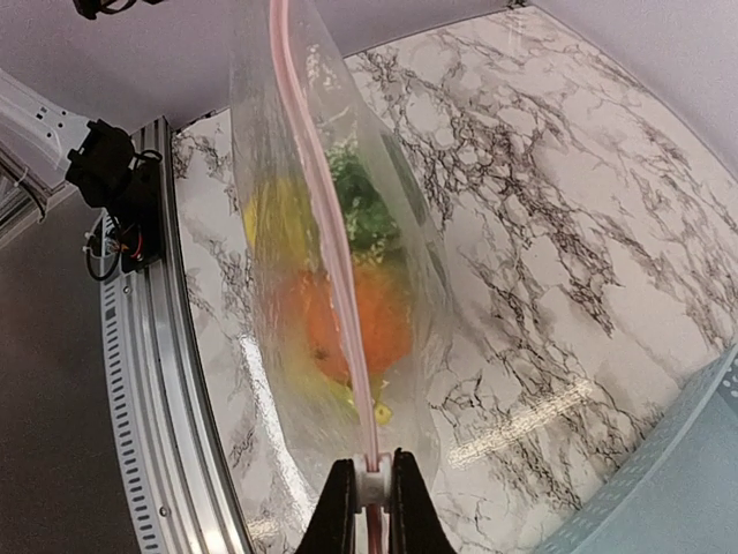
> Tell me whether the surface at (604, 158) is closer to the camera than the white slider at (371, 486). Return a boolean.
false
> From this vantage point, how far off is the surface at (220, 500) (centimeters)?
32.1 cm
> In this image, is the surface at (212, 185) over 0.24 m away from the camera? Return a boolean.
true
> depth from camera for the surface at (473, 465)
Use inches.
11.8 in
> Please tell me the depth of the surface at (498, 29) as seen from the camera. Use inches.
22.1 in
